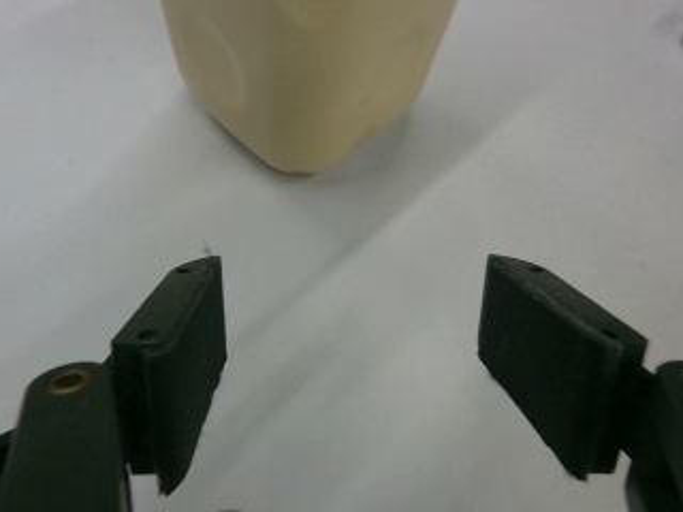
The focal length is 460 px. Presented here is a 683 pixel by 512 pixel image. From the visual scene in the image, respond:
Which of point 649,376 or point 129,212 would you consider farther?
point 129,212

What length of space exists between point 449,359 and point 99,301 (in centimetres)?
12.3

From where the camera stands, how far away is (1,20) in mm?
210

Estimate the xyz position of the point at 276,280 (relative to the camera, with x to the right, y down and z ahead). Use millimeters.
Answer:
(-24, 9, 168)

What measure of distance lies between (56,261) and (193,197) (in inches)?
2.13

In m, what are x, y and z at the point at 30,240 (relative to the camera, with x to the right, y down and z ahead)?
(-0.114, -0.006, 0.163)

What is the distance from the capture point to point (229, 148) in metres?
0.192

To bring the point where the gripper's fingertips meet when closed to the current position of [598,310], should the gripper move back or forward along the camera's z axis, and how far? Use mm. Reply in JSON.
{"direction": "back", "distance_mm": 34}

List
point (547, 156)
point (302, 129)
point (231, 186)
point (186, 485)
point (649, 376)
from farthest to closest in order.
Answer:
1. point (547, 156)
2. point (231, 186)
3. point (302, 129)
4. point (186, 485)
5. point (649, 376)

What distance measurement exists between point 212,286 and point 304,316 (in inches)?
2.93

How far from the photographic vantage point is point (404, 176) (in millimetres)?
196

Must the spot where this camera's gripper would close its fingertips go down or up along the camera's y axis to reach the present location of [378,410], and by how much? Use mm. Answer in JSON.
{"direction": "down", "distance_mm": 43}

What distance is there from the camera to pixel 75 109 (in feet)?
0.628

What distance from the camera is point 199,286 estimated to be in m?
0.086

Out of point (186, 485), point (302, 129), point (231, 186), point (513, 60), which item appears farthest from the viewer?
point (513, 60)

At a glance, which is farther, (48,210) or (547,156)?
(547,156)

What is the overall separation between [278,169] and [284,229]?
2.8 cm

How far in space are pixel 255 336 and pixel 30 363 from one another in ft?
0.239

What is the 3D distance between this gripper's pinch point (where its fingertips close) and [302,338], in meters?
0.053

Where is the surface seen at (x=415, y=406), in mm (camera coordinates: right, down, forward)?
(24, 50, 154)

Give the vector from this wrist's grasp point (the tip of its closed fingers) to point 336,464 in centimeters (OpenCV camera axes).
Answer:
(-0.5, 5.7, 2.9)

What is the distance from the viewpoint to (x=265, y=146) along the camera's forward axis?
6.73 inches

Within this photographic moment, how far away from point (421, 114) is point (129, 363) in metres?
0.181

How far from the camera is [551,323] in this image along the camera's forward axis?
0.267 feet

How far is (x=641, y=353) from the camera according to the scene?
71 mm

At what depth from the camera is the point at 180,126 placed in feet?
0.637
